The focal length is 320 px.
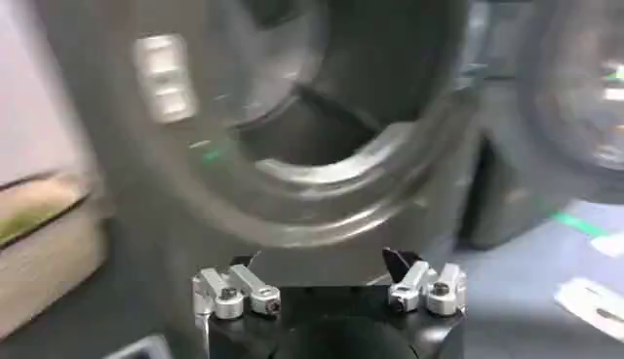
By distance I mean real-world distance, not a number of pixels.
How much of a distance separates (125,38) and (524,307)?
2.558ft

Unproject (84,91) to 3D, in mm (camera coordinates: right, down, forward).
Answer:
(-225, -91, 314)

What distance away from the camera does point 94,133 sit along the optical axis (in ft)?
1.13

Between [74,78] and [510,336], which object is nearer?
[74,78]

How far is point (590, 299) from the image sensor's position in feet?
2.09

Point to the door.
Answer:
(575, 89)

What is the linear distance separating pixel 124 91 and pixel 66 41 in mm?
58

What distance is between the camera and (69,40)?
286mm

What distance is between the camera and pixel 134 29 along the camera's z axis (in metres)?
0.30

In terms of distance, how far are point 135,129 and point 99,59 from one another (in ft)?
0.23

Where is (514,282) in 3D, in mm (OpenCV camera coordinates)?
(432, 211, 685)

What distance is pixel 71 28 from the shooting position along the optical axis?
0.28 m

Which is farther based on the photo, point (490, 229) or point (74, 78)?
point (490, 229)

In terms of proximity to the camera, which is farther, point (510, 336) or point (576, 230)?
point (576, 230)

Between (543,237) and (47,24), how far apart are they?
98.5 centimetres

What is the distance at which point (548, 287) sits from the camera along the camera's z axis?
0.67 meters

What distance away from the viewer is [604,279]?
67.1 cm

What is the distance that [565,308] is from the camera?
0.62 metres
